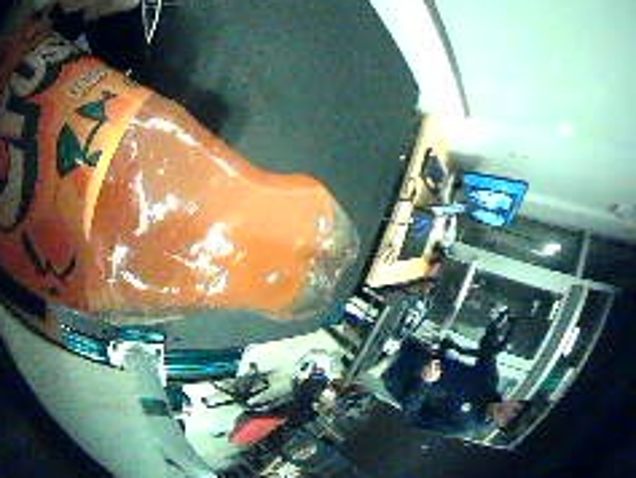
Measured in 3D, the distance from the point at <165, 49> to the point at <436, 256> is 175.6 cm.
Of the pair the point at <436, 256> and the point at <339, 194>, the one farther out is the point at <436, 256>.
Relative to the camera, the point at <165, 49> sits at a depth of 14.8 cm.
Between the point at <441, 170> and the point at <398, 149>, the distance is 64.6 cm.
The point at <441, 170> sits 97.9 cm from the camera.
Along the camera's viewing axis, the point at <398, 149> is 53.2 cm out.
